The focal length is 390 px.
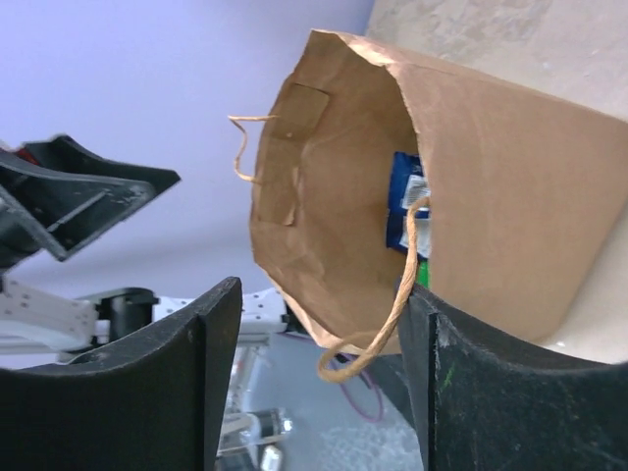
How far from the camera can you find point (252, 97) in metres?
0.76

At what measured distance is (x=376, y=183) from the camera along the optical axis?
0.46 metres

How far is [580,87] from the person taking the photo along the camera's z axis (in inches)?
16.29

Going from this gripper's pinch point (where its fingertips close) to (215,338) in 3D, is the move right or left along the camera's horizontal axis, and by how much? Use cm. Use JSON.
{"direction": "left", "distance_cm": 2.9}

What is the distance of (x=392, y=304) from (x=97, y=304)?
424mm

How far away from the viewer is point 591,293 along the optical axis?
15.19 inches

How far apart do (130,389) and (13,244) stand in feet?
1.11

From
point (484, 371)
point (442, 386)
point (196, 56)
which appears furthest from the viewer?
point (196, 56)

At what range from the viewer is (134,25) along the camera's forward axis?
62.5 centimetres

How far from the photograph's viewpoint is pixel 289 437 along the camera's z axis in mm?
842

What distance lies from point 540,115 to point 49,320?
55.1cm

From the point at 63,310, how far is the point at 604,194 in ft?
1.96

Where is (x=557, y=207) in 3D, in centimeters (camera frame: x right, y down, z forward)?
(16.3, -2.3, 26.2)

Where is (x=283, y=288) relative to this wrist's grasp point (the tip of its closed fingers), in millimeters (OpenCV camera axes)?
(-31, 26, 182)

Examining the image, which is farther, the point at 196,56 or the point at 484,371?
the point at 196,56

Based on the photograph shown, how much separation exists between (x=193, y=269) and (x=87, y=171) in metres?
0.50

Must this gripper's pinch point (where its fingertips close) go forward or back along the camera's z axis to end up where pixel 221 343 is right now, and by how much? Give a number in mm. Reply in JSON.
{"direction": "back", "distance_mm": 31}

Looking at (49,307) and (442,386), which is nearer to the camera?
(442,386)

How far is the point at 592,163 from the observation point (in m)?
0.28

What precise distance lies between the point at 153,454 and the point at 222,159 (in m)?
0.75

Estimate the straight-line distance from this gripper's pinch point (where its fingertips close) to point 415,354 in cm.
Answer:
4.8

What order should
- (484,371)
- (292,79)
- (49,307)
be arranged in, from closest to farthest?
(484,371) → (292,79) → (49,307)

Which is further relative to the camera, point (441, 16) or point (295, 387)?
point (295, 387)

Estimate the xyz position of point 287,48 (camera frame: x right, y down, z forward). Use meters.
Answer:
(-0.064, -0.377, 0.752)

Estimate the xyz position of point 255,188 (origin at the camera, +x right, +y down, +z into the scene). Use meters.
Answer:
(-0.069, -0.055, 0.412)

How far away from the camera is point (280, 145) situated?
0.40 m

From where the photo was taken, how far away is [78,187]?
0.28m
